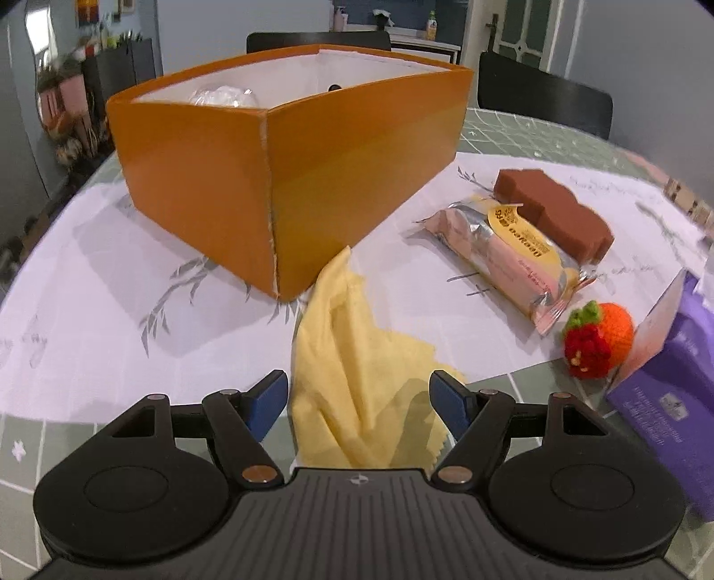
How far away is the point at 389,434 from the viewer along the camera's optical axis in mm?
144

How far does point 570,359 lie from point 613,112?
3.692 feet

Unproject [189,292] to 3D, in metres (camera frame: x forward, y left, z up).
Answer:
(0.199, 0.112, 0.003)

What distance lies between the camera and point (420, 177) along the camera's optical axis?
0.29 meters

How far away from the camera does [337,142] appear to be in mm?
160

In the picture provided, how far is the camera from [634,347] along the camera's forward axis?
6.31 inches

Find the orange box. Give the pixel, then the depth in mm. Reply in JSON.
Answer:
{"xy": [286, 178], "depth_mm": 142}

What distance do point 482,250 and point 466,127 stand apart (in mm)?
355

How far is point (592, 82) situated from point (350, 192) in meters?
1.22

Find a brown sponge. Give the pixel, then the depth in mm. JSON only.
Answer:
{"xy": [553, 210], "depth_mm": 243}

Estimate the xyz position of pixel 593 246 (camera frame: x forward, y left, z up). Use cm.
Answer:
(22.1, -19.0, 4.2)

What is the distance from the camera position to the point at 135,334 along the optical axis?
172mm

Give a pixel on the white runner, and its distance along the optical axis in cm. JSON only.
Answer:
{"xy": [111, 290], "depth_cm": 19.3}

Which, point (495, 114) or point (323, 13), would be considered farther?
point (323, 13)

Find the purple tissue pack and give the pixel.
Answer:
(670,379)

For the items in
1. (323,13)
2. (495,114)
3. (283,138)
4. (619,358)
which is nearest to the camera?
(283,138)

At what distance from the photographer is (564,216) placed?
0.24 m

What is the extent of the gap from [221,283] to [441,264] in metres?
0.15

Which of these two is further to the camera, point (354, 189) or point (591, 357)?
point (354, 189)

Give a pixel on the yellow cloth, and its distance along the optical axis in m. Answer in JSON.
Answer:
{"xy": [361, 379], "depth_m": 0.158}

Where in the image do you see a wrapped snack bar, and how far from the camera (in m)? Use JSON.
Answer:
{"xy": [504, 258], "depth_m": 0.200}

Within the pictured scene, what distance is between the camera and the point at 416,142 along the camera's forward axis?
24.4 centimetres

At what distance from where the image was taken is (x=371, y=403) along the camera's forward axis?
0.15 meters
